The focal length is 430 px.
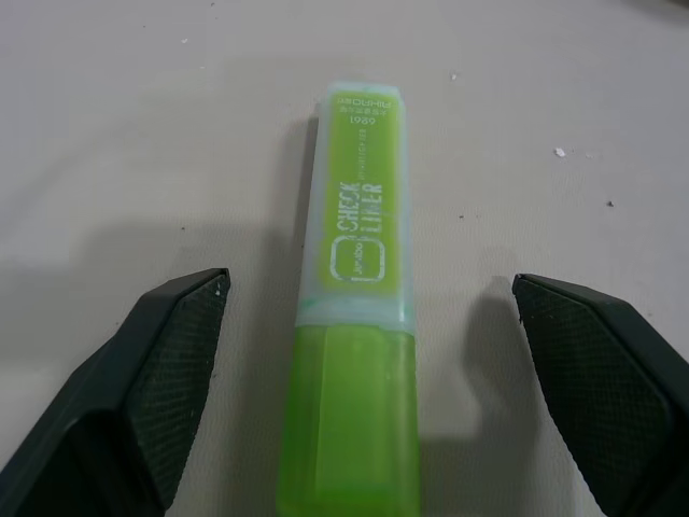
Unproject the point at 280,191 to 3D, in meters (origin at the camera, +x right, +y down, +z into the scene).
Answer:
(-0.018, -0.019, 0.121)

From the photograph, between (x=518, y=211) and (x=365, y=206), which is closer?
(x=365, y=206)

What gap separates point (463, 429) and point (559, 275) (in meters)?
0.05

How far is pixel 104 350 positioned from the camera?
0.06 m

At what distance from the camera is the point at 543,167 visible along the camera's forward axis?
128 millimetres

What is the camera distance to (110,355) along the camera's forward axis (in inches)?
2.43

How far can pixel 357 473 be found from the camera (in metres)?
0.07

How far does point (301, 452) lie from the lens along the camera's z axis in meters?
0.07

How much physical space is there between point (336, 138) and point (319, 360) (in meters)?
0.06

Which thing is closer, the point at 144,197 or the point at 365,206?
the point at 365,206

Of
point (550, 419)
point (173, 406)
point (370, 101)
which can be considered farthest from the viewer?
point (370, 101)

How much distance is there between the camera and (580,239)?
116 mm

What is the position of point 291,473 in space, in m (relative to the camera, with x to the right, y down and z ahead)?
(-0.008, 0.035, 0.068)

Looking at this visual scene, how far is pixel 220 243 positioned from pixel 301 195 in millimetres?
27

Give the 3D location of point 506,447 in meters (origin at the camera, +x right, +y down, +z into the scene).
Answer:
(0.034, 0.040, 0.089)

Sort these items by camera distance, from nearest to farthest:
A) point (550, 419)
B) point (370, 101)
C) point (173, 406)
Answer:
point (173, 406)
point (550, 419)
point (370, 101)

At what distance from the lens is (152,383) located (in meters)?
0.06

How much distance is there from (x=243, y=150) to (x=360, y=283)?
0.07 m

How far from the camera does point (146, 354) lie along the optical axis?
0.06 metres

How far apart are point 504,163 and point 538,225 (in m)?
0.02

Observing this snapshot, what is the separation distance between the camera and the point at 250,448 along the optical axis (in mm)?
87

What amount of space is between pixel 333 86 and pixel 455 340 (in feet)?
0.25

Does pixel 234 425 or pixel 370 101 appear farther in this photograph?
pixel 370 101
